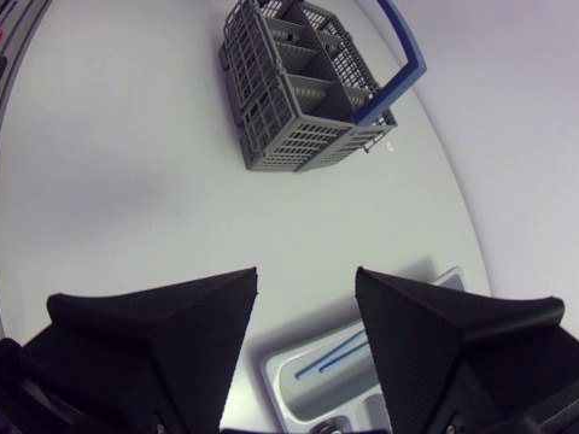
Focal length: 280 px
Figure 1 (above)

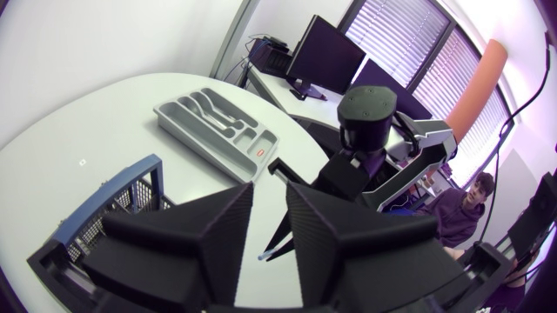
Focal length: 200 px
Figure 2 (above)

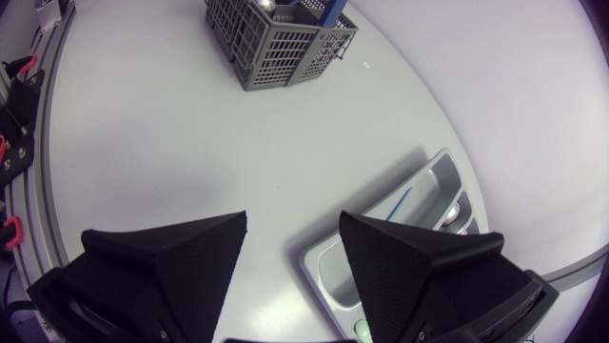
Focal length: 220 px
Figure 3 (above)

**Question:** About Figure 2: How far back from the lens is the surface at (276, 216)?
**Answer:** I'd estimate 487 mm.

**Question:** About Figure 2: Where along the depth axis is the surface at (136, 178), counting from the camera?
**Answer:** It's roughly 174 mm from the lens.

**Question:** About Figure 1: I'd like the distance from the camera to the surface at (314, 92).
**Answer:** Looks like 272 mm.

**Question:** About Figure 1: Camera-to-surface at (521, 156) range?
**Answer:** About 469 mm from the camera.

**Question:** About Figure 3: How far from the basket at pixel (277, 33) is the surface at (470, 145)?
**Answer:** Just about 676 mm.

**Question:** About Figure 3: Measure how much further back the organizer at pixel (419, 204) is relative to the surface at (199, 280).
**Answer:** Depth difference is 273 mm.

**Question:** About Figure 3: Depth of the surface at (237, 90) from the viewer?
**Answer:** The depth is 280 mm.

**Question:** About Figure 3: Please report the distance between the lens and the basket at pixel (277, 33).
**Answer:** Somewhere near 200 mm.

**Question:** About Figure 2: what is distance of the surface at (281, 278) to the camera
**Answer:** I'd estimate 356 mm.

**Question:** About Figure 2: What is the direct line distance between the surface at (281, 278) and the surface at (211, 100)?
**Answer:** The distance is about 638 mm.

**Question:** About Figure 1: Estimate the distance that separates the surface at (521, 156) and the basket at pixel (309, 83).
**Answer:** Roughly 573 mm in a straight line.

